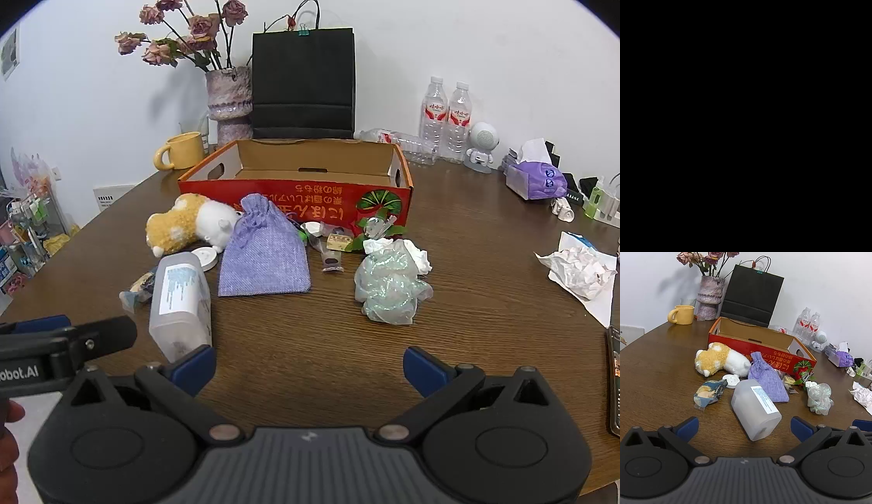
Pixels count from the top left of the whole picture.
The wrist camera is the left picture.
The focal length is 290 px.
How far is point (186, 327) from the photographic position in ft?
0.644

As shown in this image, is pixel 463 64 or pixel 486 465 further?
pixel 463 64

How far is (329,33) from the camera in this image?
476mm

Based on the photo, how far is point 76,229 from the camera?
1324 millimetres

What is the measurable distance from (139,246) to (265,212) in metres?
0.212

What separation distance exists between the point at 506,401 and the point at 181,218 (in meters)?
0.371

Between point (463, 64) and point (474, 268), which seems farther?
point (463, 64)

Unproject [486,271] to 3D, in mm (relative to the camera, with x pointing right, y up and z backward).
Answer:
(225, 11, -320)

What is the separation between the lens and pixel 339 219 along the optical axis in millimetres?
377

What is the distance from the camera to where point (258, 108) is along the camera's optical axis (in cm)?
62.8

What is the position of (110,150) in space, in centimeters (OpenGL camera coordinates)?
(-86.7, 55.9, -93.1)

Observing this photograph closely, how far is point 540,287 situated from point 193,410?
406 mm

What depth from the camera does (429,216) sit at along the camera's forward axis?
422 millimetres

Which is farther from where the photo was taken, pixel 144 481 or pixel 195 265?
pixel 195 265

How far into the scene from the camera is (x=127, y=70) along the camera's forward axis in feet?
2.235

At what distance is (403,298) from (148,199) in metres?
0.532

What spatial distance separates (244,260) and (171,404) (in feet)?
0.812

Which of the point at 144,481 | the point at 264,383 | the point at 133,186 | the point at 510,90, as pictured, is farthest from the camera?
the point at 133,186

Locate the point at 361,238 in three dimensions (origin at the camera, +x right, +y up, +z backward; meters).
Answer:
(0.058, 0.047, -0.328)

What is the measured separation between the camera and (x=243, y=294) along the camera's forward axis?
0.961 feet

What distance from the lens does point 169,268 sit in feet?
0.751

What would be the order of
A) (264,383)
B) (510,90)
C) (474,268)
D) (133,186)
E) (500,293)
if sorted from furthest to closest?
1. (133,186)
2. (510,90)
3. (474,268)
4. (500,293)
5. (264,383)

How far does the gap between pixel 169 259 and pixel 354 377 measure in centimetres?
18.9
